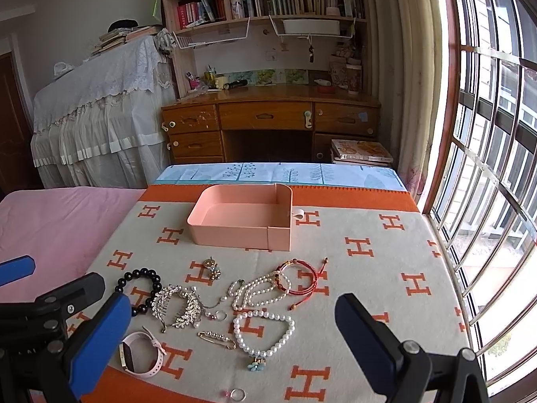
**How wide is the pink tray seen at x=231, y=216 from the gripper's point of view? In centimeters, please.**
18.5 cm

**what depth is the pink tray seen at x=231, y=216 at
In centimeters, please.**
47.6 cm

